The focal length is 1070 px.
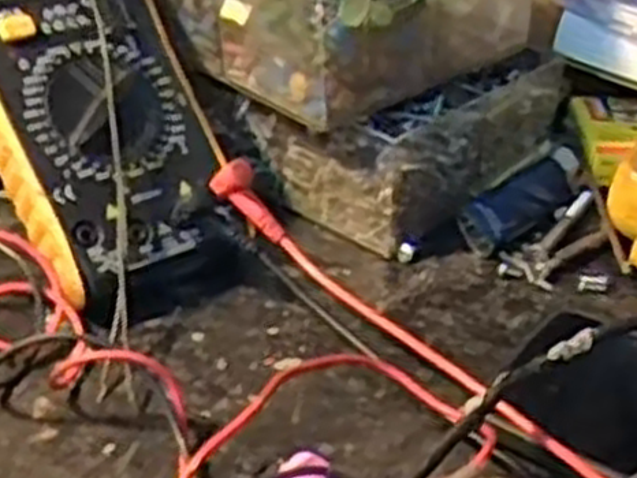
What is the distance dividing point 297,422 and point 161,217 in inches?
4.03

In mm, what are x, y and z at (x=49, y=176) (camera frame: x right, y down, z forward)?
(-97, -22, 408)

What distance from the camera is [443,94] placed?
470mm

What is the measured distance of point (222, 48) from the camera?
455mm

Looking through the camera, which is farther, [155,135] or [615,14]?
[615,14]

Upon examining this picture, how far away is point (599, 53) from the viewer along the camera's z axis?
50.1cm

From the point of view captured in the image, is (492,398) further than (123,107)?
No

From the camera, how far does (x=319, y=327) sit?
408mm

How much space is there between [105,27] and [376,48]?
0.340ft

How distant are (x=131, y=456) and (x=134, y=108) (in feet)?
0.470

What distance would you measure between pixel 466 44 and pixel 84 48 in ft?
0.516

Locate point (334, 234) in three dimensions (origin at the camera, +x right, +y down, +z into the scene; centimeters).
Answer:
(0.7, -0.2, 47.1)

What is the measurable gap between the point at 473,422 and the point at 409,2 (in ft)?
0.597

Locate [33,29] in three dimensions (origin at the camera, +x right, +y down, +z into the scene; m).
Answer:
(-0.104, -0.077, 0.419)

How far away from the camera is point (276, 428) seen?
0.364 meters

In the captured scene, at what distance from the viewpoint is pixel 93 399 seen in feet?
1.233

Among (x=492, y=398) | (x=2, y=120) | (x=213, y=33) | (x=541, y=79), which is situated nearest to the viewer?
(x=492, y=398)

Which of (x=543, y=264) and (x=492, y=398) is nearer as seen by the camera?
(x=492, y=398)

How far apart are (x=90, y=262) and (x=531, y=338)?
166 millimetres

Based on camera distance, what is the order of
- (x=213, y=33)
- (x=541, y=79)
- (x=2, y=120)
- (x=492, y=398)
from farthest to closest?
(x=541, y=79) → (x=213, y=33) → (x=2, y=120) → (x=492, y=398)

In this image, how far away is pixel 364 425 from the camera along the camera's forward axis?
36.4 centimetres

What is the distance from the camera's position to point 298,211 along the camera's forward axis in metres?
0.481

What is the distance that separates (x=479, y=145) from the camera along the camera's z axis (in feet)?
1.551
